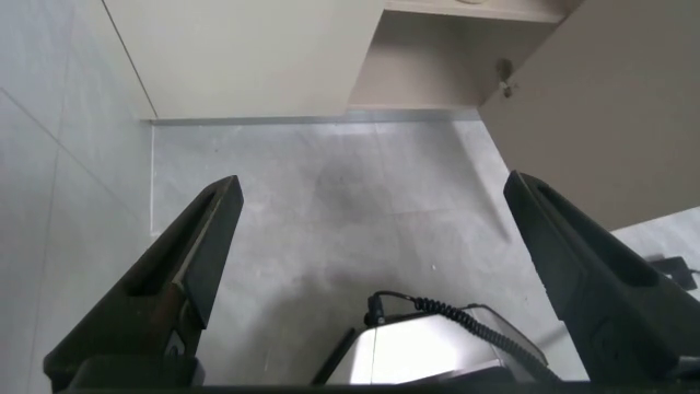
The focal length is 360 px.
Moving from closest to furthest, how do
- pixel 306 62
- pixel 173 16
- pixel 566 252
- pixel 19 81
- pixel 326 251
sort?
1. pixel 566 252
2. pixel 19 81
3. pixel 173 16
4. pixel 306 62
5. pixel 326 251

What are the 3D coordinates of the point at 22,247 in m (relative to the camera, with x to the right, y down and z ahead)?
(-0.295, 0.044, 0.317)

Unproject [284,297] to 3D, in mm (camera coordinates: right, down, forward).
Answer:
(-142, 213, 776)

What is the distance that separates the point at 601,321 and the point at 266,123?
893 millimetres

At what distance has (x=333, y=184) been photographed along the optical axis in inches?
35.38

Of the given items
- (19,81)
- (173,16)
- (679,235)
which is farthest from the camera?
(679,235)

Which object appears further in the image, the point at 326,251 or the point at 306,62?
the point at 326,251

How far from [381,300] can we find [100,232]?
0.435 meters

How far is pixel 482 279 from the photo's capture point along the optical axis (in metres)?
0.919

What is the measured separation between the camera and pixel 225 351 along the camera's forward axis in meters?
0.710

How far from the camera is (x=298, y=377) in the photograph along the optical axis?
0.718m

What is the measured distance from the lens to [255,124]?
35.31 inches

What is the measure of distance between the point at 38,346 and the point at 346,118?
2.527 feet

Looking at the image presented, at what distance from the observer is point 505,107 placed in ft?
2.782

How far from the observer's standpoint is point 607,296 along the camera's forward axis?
0.253ft

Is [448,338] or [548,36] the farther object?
[548,36]

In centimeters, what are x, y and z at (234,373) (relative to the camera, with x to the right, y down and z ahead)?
(-22.8, 34.5, 69.8)

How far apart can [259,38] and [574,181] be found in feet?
2.216

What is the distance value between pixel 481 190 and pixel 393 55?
444 millimetres

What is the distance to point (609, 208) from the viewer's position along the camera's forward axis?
2.268ft

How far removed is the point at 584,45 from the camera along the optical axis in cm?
65.3

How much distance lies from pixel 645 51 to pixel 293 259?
751mm

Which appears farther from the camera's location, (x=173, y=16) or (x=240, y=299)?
(x=240, y=299)
